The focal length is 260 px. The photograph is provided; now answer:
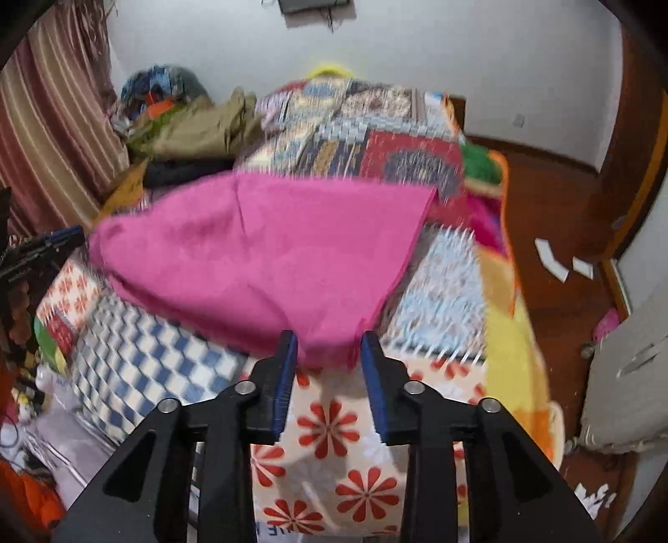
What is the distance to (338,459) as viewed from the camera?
5.40 inches

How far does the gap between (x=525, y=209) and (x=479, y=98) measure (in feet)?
2.55

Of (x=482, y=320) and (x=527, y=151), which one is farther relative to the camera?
(x=527, y=151)

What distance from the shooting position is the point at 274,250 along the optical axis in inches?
8.74

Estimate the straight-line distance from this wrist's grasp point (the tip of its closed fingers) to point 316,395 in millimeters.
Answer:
59

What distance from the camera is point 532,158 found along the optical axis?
121.3 cm

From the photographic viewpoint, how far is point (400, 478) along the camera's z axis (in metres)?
0.12

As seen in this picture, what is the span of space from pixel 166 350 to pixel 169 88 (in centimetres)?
184.5

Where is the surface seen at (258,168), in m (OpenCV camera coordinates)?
(-0.112, -0.179, 0.390)

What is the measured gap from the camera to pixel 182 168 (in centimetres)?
40.9

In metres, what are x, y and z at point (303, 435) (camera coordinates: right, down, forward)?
(-0.015, 0.104, 0.146)

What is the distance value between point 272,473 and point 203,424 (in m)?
0.11

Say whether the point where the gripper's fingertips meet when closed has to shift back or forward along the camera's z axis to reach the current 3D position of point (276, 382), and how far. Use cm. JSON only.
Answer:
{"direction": "back", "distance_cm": 4.8}

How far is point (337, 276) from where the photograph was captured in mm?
195

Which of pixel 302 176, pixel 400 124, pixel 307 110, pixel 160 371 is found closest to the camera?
pixel 160 371

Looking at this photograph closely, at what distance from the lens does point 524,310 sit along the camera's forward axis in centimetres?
28.5

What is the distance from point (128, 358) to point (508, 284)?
41.7 centimetres

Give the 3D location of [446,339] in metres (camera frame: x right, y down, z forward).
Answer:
(0.098, 0.051, 0.192)

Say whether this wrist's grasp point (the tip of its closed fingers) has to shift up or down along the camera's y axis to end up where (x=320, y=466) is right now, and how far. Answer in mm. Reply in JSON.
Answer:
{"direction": "down", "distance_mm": 84}

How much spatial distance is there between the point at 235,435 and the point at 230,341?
12.5cm

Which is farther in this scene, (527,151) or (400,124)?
(527,151)

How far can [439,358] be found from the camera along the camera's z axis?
0.596 feet

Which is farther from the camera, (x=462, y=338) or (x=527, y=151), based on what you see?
(x=527, y=151)

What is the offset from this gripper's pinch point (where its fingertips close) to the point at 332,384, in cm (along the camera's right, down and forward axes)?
(0.3, 3.9, 4.3)

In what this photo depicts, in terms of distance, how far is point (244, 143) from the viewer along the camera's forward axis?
41.6 cm

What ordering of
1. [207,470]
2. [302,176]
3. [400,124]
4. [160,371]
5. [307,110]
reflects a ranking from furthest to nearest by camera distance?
[307,110], [400,124], [302,176], [160,371], [207,470]

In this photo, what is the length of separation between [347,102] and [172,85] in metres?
1.47
